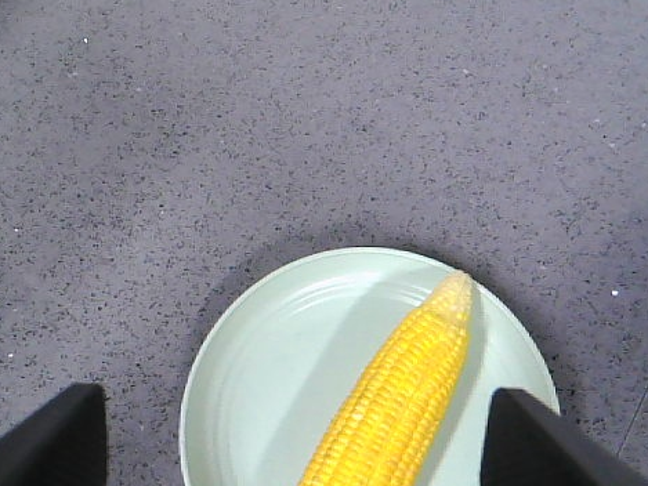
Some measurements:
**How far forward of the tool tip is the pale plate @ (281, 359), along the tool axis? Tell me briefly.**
Approximately 24.7 cm.

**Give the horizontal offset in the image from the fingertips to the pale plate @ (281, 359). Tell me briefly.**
From here, 1.1 cm to the left.

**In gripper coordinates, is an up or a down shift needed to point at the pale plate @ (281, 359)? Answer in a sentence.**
It's down in the gripper's frame.

